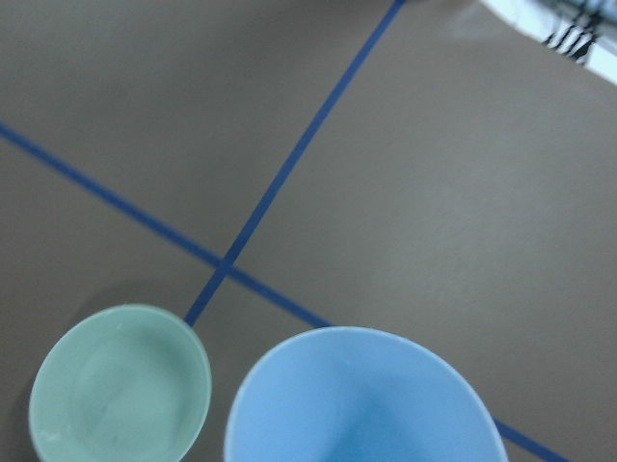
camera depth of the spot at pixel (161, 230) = 394 millimetres.
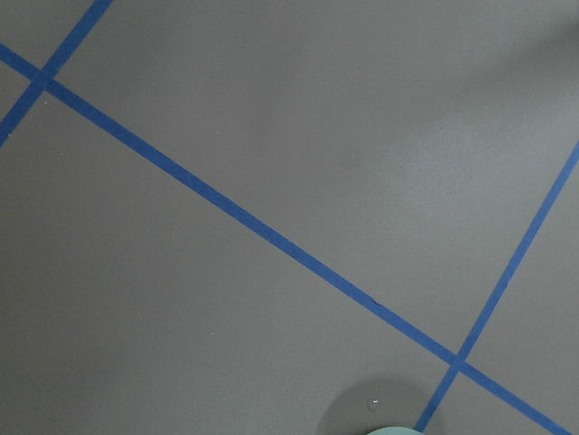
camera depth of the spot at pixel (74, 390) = 309 millimetres.
